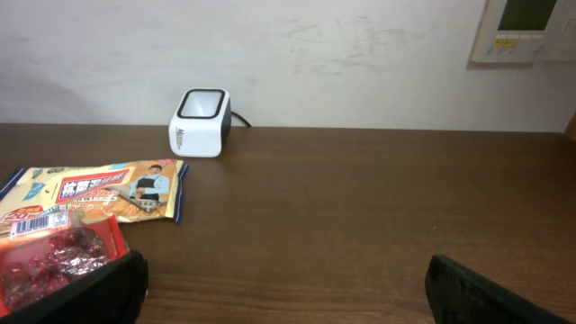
The side offset from the fingertips to the white barcode scanner works out to 5.7 in to the left.
In this image, the red snack packet sits on the gripper's left.
Only counting the approach direction, the white barcode scanner is forward of the fingertip plane by 15.4 in.
